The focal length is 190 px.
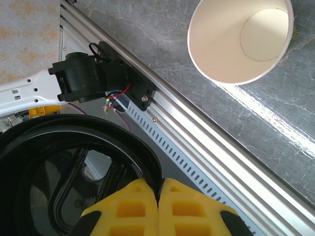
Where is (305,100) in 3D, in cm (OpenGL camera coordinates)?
(17.8, 1.9, -23.2)

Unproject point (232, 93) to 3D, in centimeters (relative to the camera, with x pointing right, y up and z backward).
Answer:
(11.0, 3.5, -29.1)

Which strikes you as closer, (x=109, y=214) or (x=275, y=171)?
(x=109, y=214)

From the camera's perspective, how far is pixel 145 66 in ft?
1.31

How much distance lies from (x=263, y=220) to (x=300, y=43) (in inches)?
10.86

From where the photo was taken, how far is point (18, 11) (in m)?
0.49

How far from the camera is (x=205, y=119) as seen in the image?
1.106 feet

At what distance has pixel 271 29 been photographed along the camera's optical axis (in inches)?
9.06

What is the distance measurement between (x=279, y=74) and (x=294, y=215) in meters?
0.21

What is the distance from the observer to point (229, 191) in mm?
346

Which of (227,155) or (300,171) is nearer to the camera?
(300,171)

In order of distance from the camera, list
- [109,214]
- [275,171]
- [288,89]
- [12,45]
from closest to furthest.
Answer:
[109,214], [288,89], [275,171], [12,45]

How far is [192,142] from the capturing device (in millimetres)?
370

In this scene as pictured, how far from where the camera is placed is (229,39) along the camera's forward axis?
0.24 metres

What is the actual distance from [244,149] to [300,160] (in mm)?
73

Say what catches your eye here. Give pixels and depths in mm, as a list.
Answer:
- lidless white paper cup (241,39): 255 mm

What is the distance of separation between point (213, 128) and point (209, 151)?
0.05 meters

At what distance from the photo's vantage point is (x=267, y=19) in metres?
0.23
